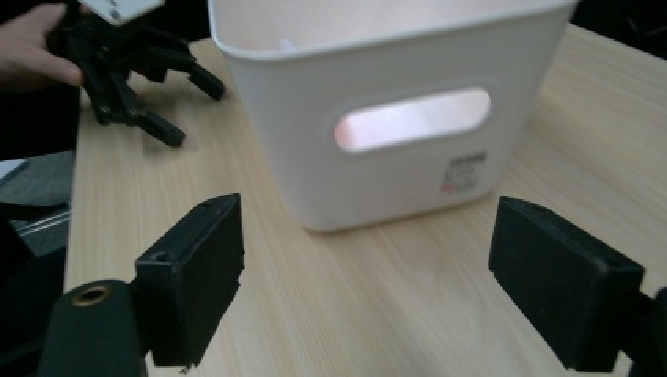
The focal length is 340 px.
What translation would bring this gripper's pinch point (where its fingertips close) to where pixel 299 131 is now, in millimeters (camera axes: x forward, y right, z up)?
(66, -26, 36)

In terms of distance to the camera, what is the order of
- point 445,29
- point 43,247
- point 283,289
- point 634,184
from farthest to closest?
point 43,247
point 634,184
point 283,289
point 445,29

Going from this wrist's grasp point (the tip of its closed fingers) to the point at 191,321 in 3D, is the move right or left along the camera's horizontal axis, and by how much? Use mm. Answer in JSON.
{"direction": "left", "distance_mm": 37}

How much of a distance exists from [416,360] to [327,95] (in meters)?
0.16

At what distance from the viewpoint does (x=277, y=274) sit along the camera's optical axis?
0.795ft

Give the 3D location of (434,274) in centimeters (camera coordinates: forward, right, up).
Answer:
(23.1, 6.9, -5.8)

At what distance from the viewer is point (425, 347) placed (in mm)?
201

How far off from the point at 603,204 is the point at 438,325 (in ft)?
0.54

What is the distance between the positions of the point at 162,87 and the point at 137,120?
5.32 inches

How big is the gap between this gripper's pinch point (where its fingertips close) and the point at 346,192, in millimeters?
108

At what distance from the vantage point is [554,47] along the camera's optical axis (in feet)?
0.56

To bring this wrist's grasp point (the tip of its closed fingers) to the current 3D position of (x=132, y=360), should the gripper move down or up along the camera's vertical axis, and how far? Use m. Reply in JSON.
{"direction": "down", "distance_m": 0.017}

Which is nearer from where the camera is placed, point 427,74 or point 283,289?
point 427,74

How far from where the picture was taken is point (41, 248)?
1091mm

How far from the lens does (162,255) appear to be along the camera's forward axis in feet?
0.22

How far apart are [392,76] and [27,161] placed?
1778 millimetres

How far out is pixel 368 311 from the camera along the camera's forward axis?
0.22 metres

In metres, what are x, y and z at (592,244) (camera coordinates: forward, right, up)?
(0.070, 0.053, -0.012)

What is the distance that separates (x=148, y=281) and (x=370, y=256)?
0.19m

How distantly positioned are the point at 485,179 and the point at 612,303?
0.591ft

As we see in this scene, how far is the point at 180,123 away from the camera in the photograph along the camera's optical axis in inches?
14.74

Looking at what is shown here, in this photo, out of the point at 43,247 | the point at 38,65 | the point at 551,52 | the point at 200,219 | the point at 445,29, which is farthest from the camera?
the point at 43,247

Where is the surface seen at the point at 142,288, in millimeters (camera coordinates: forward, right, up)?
(64, -36, -19)

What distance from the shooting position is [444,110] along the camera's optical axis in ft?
1.08

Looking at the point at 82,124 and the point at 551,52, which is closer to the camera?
the point at 551,52

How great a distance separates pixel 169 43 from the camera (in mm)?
363
